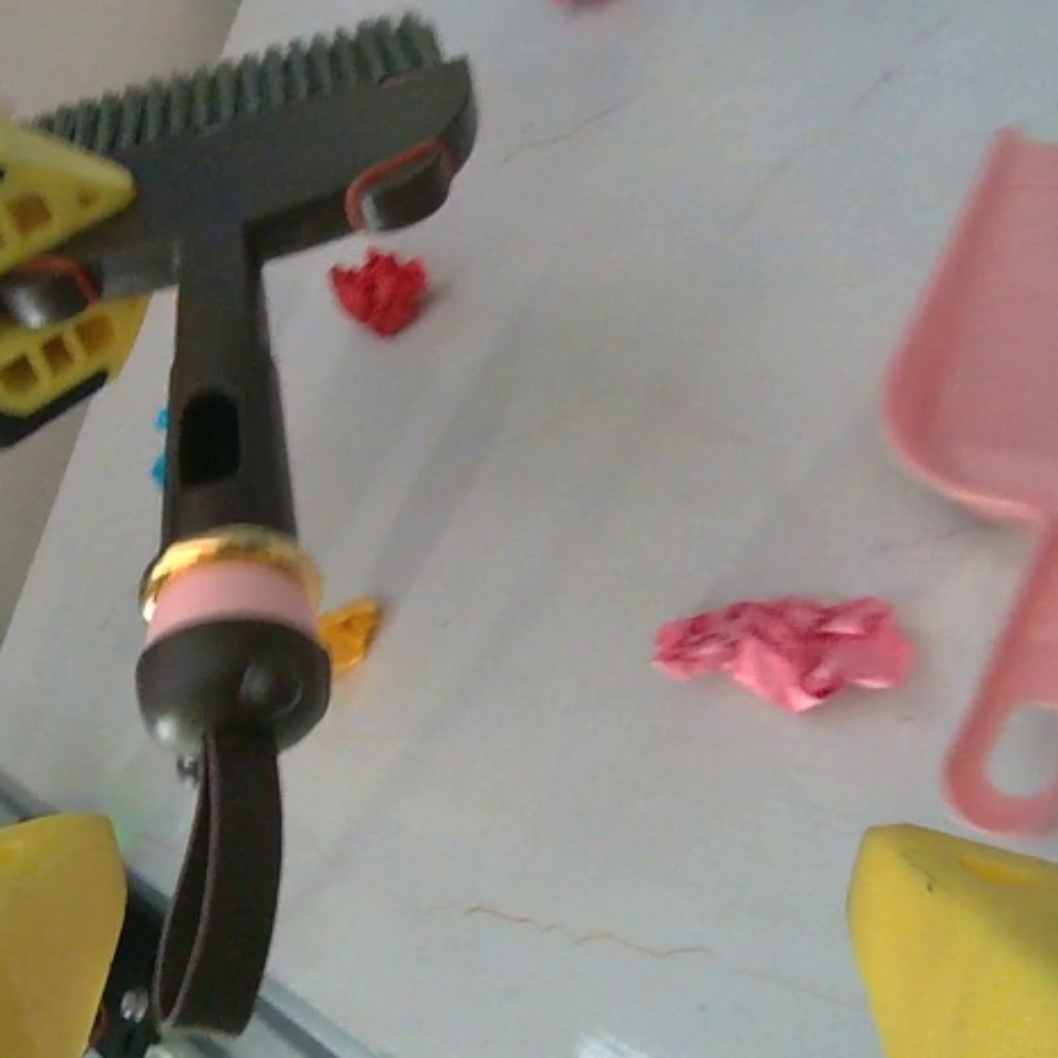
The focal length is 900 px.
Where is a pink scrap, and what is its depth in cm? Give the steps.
Pixel: (793, 648)
Edge pixels: (655, 655), (911, 655)
Apparent size = 911 − 655 = 256 px
Actual size ≈ 7.5 cm
Distance from the camera = focal length × actual size ÷ apparent size = 900 × 7.5 ÷ 256 = 26.4 cm
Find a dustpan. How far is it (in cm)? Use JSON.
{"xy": [1047, 380], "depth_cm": 25.5}
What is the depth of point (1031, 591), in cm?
21.3
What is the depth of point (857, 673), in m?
0.246
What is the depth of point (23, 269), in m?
0.216
